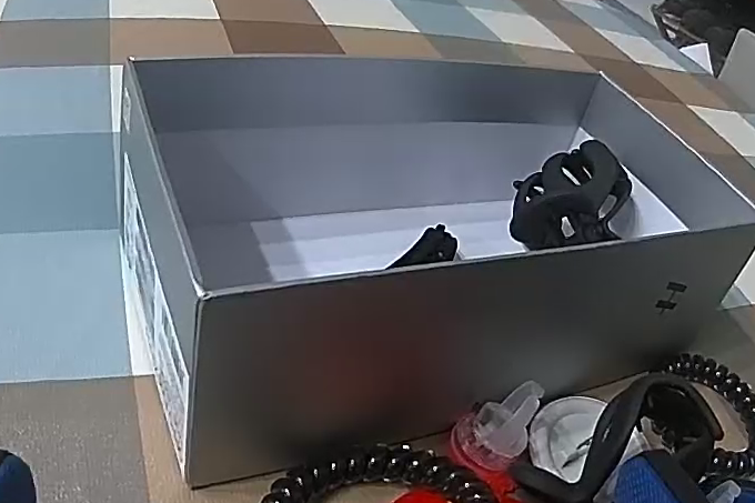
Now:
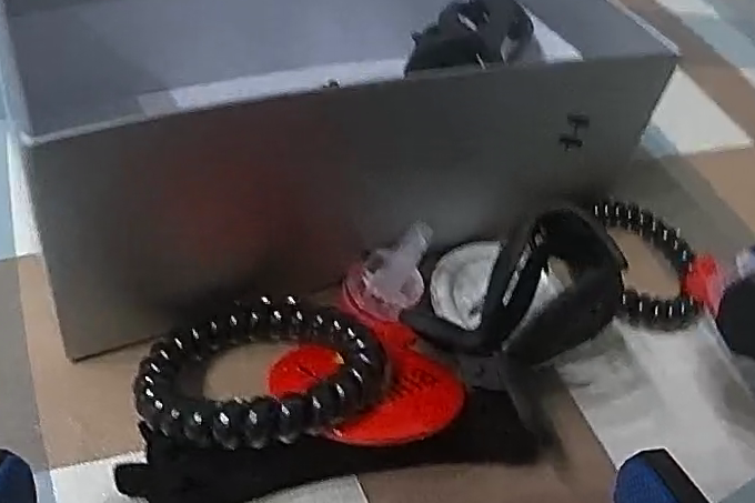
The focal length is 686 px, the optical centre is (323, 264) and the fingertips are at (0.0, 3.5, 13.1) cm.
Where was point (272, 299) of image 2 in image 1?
[389, 445]
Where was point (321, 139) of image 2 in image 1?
[448, 304]
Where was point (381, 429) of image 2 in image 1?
out of view
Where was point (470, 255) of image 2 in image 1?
[566, 408]
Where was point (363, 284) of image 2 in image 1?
[474, 436]
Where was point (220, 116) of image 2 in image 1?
[365, 283]
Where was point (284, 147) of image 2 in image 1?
[424, 311]
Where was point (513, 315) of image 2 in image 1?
[608, 470]
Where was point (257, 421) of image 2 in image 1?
out of view
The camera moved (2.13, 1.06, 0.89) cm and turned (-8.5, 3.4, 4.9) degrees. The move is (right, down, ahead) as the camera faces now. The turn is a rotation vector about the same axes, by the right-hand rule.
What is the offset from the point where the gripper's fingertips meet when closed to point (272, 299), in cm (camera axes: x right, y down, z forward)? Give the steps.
Same point in image 1: (389, 445)
Lens distortion: small
With the camera's turn undone = (389, 445) rotated by (8.5, -3.4, -4.9) degrees = (357, 335)
Disparity in x = 357 − 272 = 85 px
Pixels from centre = 357 − 323 = 34 px
Depth = (focal length × move right − pixels from centre × move ahead) / disparity = (686 × 2.13 − 34 × 0.89) / 85 = (1461.18 − 30.26) / 85 = 1430.92 / 85 = 16.8 cm
Right of the camera = (x − centre x) × depth / focal length = (272 − 323) × 16.8 / 686 = -1.2 cm
Down from the camera = (y − centre y) × depth / focal length = (299 − 264) × 16.8 / 686 = 0.9 cm
Offset = (right, down, depth) − fingertips = (-1.2, 0.9, 16.8) − (0.0, 3.5, 13.1) = (-1.2, -2.6, 3.7) cm
Between the fingers? no
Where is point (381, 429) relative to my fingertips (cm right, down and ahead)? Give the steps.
Same point in image 1: out of view, so can't triangulate
Depth ≈ 13.5 cm
Right of the camera = (x − centre x) × depth / focal length = (381 − 323) × 13.5 / 686 = 1.1 cm
Down from the camera = (y − centre y) × depth / focal length = (429 − 264) × 13.5 / 686 = 3.2 cm
Offset = (right, down, depth) − fingertips = (1.1, 3.2, 13.5) − (0.0, 3.5, 13.1) = (1.1, -0.3, 0.4) cm
Between the fingers? yes
